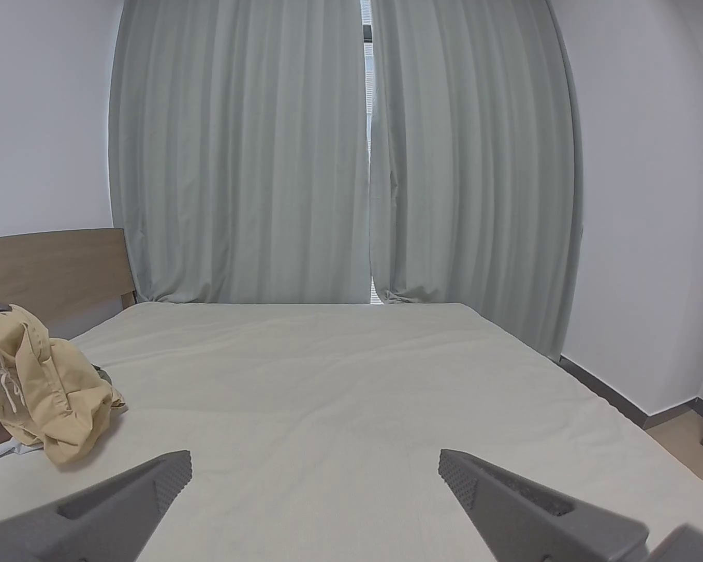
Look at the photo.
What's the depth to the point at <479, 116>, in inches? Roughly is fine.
It's 52 inches away.
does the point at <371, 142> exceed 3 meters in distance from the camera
Nope
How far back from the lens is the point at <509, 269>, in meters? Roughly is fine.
I'd estimate 1.49 meters.
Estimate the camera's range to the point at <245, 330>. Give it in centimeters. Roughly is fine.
Estimated at 98 centimeters.
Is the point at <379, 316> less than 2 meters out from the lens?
Yep
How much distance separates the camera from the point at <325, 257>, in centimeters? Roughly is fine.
Its depth is about 145 centimeters.
